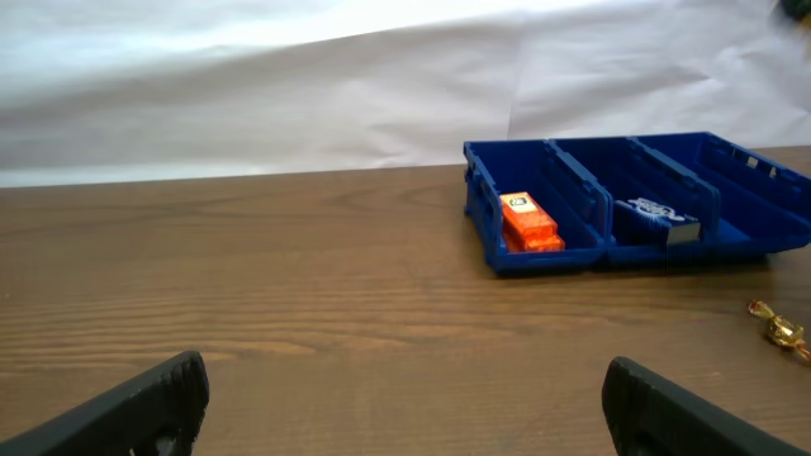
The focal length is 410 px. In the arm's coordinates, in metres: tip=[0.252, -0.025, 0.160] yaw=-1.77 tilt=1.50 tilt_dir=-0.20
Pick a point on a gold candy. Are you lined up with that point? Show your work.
Gold candy: pixel (783, 333)
Where the gripper would land if lowered vertically: below the image
Offset right in the image ~ 0.279 m
Offset up in the image ~ 0.178 m
Image right, in the arm's axes = (cos(yaw), sin(yaw)) = (cos(-1.77), sin(-1.77)) = (-0.198, -0.980)
Image up, in the arm's axes = (-sin(yaw), cos(yaw)) = (0.980, -0.198)
Move = offset right * image right + offset up * image up = 0.279 * (-0.198, -0.980) + 0.178 * (0.980, -0.198) = (0.119, -0.309) m
New position = tip + move = (0.252, -0.025) + (0.119, -0.309) = (0.371, -0.334) m
Distance to move = sqrt(0.119**2 + (-0.309)**2) = 0.331 m
Lined up (within 0.02 m)? 0.331 >= 0.02, so no
